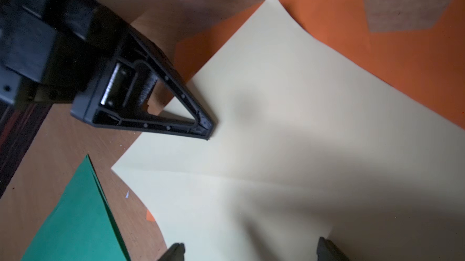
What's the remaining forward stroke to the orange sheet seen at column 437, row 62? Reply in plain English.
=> 0.042 m along the approach axis.
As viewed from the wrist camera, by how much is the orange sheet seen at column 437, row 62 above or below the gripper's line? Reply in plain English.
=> Estimate: 0.085 m up.
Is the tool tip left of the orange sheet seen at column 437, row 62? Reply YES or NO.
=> YES.
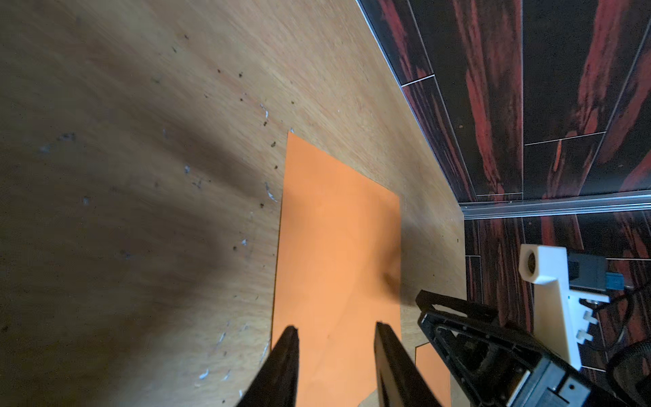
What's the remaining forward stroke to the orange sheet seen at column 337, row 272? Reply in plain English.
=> 0.080 m along the approach axis.
